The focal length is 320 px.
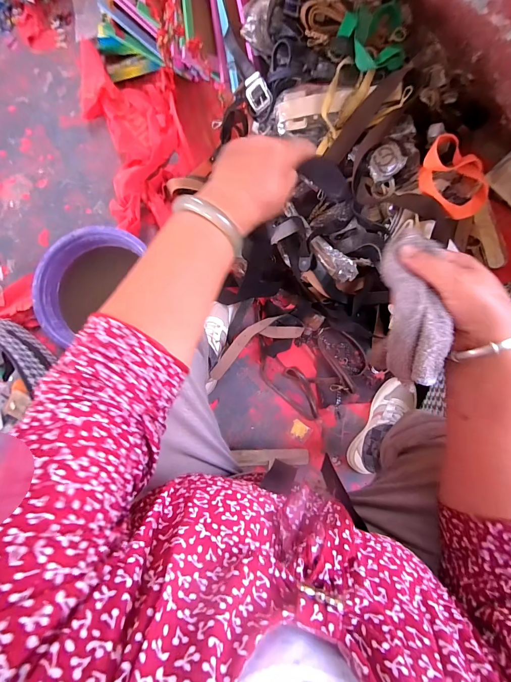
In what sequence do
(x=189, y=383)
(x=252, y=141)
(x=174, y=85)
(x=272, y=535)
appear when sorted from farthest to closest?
(x=174, y=85) > (x=189, y=383) > (x=252, y=141) > (x=272, y=535)

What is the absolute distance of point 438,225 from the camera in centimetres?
66.8

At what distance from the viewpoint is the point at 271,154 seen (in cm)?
29.6

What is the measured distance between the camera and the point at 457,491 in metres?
0.296

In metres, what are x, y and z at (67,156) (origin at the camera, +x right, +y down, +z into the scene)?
(-0.515, -0.505, 0.891)

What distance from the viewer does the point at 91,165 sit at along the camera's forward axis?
877 mm

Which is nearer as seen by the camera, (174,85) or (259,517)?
(259,517)

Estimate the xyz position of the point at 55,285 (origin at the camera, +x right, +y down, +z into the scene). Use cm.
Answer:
(-47.6, -13.2, 77.4)

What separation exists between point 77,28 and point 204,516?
1.312m

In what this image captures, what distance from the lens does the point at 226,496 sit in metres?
0.276

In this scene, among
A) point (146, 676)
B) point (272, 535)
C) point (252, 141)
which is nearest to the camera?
point (146, 676)

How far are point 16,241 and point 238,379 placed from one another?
0.705m

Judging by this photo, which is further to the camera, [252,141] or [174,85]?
[174,85]

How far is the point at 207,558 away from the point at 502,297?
0.978 ft

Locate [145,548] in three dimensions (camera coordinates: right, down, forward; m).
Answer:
(-0.072, 0.136, 0.212)

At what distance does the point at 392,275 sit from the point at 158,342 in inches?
8.27

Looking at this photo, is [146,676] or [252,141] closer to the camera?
[146,676]

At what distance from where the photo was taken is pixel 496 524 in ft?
0.872

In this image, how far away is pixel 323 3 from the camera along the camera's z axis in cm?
64.0

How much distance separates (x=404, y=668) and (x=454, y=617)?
3.55 inches

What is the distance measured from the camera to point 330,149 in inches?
27.81

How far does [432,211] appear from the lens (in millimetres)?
664

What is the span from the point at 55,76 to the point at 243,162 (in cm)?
99.9
